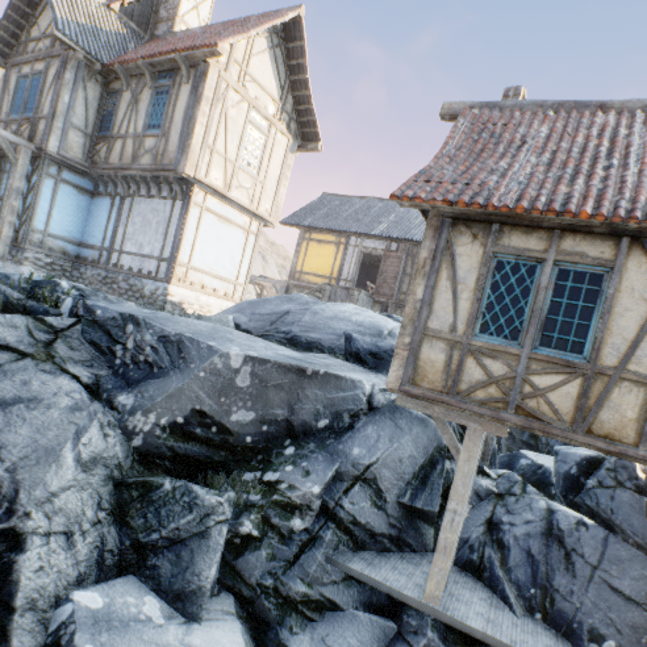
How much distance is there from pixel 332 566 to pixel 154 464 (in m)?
3.45

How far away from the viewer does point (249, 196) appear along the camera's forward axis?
45.9ft

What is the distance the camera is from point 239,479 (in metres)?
7.03

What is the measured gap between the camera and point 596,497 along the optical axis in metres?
8.09

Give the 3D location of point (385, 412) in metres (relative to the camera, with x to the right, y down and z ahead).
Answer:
(1.23, 1.74, 8.00)

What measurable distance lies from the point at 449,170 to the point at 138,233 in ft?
32.6

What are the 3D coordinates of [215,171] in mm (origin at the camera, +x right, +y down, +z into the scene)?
(-3084, -4327, 12753)

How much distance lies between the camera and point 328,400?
7588mm

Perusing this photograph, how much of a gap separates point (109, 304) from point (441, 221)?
572 cm

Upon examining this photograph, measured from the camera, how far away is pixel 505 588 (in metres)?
6.70

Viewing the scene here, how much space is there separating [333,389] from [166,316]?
10.5 feet

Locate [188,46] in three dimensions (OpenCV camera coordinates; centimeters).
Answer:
(-349, -721, 1190)

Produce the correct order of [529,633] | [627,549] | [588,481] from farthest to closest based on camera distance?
[588,481] > [627,549] > [529,633]

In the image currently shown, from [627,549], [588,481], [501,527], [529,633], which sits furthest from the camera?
[588,481]

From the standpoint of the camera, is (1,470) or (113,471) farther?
(113,471)

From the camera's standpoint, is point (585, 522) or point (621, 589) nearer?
point (621, 589)

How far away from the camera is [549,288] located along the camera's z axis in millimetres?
5928

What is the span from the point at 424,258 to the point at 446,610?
5510 millimetres

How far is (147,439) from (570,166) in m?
7.91

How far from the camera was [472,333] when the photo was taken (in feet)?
20.7

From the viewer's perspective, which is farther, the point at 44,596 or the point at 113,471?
the point at 113,471

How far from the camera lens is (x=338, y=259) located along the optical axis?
2135 cm

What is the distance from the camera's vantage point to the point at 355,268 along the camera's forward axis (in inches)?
818
